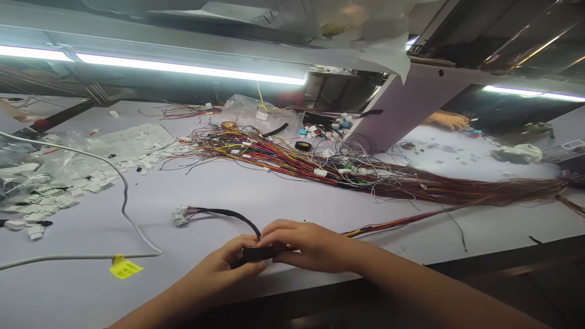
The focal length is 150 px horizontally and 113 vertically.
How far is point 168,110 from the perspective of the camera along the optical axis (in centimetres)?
60.1

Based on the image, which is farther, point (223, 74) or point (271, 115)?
point (271, 115)

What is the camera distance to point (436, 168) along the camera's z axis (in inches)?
24.56

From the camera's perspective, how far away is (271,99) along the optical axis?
5.563 ft

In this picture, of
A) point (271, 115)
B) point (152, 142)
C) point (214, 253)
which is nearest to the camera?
point (214, 253)

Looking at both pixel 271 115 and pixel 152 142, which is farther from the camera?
pixel 271 115

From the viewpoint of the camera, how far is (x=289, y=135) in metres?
0.62

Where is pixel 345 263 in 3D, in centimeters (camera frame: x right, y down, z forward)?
(6.4, 16.4, 18.8)

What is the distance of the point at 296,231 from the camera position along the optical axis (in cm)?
21.0

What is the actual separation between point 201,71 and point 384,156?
671 mm

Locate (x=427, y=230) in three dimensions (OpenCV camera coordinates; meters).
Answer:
(0.332, 0.218, 0.388)

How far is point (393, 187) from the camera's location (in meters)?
0.47

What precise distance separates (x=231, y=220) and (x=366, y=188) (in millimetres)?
383

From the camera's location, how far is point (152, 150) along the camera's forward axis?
1.356ft

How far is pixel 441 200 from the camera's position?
482mm

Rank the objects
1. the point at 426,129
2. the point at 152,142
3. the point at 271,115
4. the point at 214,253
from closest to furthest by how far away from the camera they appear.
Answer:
the point at 214,253
the point at 152,142
the point at 271,115
the point at 426,129

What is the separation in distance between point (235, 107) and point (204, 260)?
659 millimetres

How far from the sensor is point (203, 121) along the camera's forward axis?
588 mm

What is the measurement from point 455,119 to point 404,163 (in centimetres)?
67.7

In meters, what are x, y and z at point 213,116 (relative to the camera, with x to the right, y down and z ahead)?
(-0.357, -0.289, 0.626)

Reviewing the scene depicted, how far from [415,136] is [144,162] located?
47.12 inches

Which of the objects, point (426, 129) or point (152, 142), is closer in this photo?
point (152, 142)

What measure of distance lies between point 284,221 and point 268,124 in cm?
52.7
